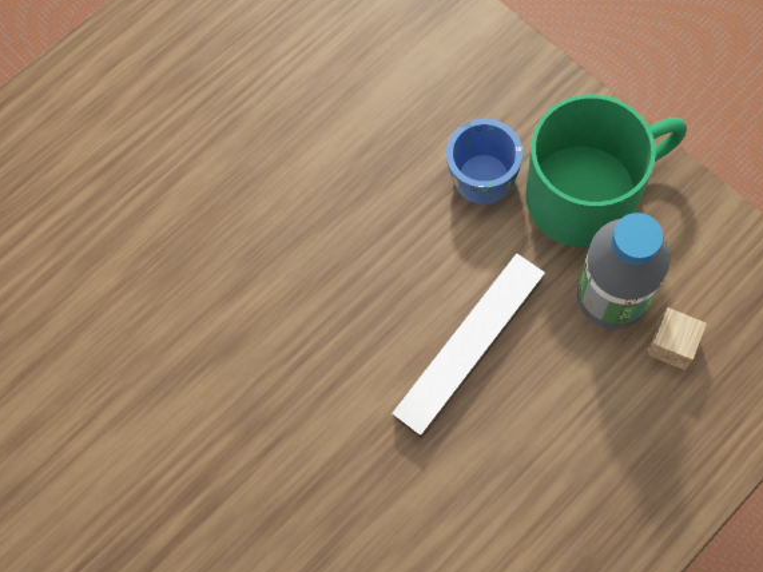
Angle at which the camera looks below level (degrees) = 70 deg
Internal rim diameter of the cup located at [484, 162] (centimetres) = 4.6 centimeters
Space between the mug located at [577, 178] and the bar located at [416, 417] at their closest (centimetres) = 3.1 centimeters
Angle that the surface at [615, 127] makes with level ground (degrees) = 90 deg
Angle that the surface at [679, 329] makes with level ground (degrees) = 0 deg
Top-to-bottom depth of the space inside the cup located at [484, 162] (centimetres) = 4.0 centimeters
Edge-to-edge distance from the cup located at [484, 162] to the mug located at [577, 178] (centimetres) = 0.6 centimeters
